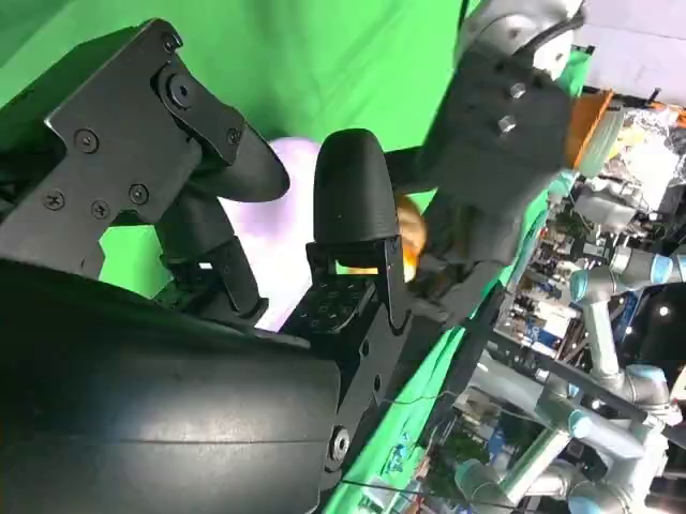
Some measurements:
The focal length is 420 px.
viewer distance to pixel column 465, row 285: 234 mm
pixel column 301, row 198 depth from viewpoint: 320 mm
pixel column 653, row 443 vs pixel column 545, row 131 nearer camera: pixel column 545, row 131
pixel column 17, row 81 z distance from camera: 173 mm
pixel column 509, row 130 distance from lens: 171 mm
measured depth of pixel column 513, row 92: 173 mm
real distance pixel column 513, row 92 to pixel column 465, row 285: 105 mm
